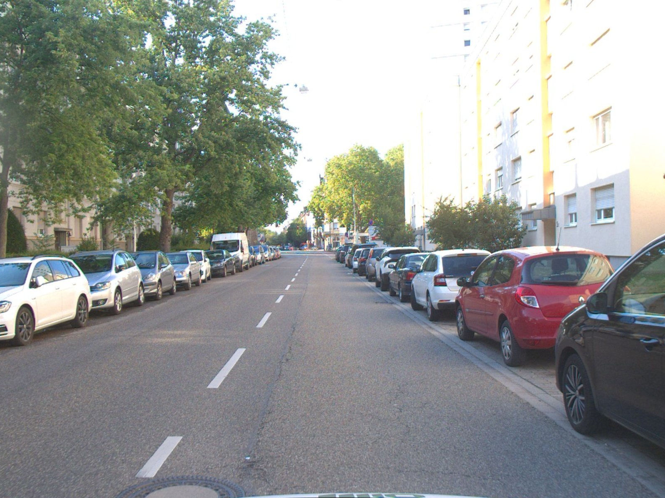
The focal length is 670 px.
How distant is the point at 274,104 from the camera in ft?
155

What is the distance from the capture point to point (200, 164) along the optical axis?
47031 mm

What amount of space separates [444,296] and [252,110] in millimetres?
32927

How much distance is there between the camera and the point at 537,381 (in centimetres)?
789

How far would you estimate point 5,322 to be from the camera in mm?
10644

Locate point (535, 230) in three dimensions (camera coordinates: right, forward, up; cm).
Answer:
(1072, 3543, 96)

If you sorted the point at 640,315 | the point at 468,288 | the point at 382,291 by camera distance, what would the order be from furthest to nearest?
the point at 382,291
the point at 468,288
the point at 640,315

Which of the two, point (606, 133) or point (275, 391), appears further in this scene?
point (606, 133)

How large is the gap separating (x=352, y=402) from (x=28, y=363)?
213 inches

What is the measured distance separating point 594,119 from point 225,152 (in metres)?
27.7

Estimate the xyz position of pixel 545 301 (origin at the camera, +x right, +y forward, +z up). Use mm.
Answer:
(2695, 8504, -634)

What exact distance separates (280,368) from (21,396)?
3.14 meters

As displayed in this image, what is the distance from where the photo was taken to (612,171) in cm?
2447

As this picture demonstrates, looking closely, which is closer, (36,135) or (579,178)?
(36,135)

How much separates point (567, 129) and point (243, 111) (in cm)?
2683

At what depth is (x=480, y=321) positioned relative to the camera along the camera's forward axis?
34.2ft

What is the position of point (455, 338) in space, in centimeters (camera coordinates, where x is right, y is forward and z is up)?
(217, 1183, -151)

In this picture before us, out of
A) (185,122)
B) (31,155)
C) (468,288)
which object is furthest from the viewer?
(185,122)

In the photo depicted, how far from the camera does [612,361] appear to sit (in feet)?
17.0

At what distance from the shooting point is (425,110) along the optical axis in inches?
2558

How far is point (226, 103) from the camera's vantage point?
45.3m

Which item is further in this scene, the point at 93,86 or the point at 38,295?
the point at 93,86

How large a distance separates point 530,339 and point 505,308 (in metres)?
0.71
